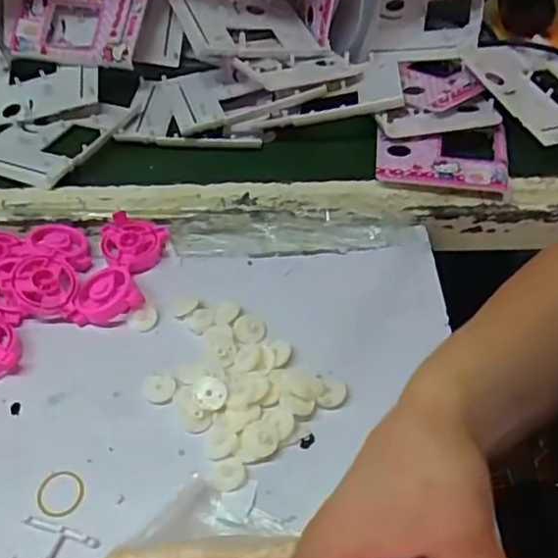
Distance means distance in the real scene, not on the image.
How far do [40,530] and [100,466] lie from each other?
51 mm

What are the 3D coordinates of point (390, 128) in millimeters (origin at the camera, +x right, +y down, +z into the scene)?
(98, -132, 564)

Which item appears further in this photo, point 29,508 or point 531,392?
point 29,508

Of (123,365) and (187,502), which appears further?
(123,365)

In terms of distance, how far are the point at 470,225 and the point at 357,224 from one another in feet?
0.316

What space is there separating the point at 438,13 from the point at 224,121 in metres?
0.285

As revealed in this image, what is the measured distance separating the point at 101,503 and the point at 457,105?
0.462 meters

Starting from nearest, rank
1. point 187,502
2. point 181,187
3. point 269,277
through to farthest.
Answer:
point 187,502 → point 269,277 → point 181,187

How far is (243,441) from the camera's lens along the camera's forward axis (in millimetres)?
392

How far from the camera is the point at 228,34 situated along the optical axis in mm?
652

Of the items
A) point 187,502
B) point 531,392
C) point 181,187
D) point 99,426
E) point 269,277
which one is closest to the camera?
point 531,392

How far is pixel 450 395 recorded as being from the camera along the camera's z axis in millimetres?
277

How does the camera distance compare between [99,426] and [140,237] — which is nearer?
[99,426]

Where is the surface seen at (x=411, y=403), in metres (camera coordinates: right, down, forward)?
(0.059, 0.056, 0.278)

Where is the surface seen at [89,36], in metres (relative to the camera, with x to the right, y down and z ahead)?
(-0.204, -0.259, 0.680)

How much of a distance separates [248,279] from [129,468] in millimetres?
181

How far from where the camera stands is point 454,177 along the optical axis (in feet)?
1.758

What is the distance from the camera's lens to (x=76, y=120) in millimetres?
641

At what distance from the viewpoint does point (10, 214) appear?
537 millimetres

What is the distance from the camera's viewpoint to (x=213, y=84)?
0.666 m

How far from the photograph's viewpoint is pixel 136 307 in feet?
1.536

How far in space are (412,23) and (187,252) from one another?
380 mm

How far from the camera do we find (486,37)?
660 mm
